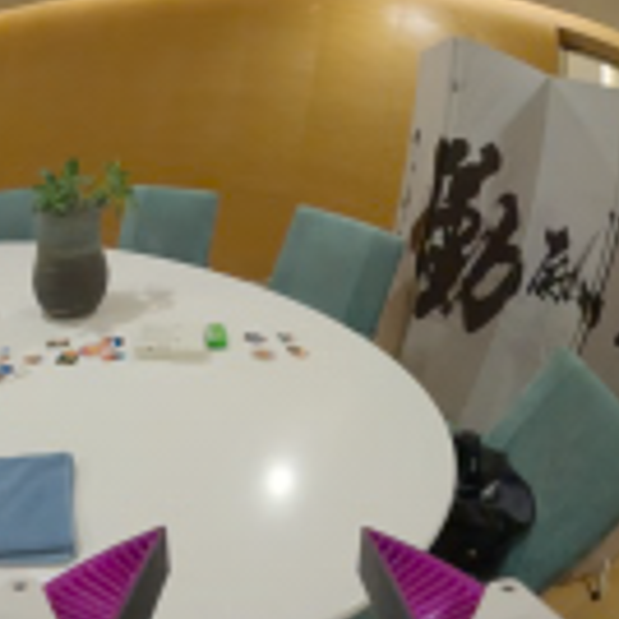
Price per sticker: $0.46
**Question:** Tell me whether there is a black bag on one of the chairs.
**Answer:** Yes, there is.

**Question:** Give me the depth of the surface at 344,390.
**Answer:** 825 mm

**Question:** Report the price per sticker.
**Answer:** The price per sticker is $0.46.

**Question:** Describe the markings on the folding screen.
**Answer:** The folding screen has bold, dark brushstroke calligraphy on a pale background.

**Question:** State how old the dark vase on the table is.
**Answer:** I can't tell the vase's age from a photo.

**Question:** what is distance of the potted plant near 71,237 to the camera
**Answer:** 815 mm

